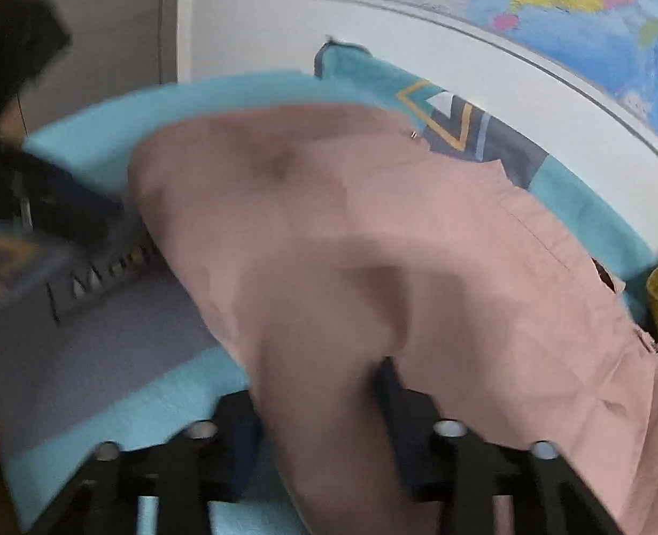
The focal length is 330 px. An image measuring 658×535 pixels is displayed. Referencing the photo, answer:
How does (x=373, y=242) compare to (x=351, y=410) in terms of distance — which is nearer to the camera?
(x=351, y=410)

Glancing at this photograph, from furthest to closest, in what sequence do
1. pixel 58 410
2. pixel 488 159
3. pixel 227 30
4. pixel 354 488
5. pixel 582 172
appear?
1. pixel 227 30
2. pixel 488 159
3. pixel 582 172
4. pixel 58 410
5. pixel 354 488

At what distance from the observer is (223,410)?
0.277 feet

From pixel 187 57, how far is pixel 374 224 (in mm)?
1310

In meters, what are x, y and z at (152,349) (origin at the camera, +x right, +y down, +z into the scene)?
(-0.094, 0.043, 0.155)

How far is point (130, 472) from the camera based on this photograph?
2.24 inches

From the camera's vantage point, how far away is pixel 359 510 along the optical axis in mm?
80

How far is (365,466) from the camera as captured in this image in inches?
3.57

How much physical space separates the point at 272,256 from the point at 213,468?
0.100m

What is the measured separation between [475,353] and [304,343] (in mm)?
86

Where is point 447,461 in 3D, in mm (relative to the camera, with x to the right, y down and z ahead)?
(29, 47, 67)

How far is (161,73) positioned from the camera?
1012 mm

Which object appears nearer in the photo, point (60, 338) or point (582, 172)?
point (60, 338)

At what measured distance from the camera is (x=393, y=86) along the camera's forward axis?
0.420 metres

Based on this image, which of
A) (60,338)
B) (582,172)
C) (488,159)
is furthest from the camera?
(488,159)

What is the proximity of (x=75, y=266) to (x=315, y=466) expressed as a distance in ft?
0.658

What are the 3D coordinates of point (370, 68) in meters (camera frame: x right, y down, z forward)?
(0.066, -0.307, 0.442)

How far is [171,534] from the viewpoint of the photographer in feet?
0.132

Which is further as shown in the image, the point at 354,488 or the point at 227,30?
the point at 227,30

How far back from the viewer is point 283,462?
0.294ft

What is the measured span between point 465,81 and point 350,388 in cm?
39.2

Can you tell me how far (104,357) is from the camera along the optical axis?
144 millimetres

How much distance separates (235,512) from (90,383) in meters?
0.099
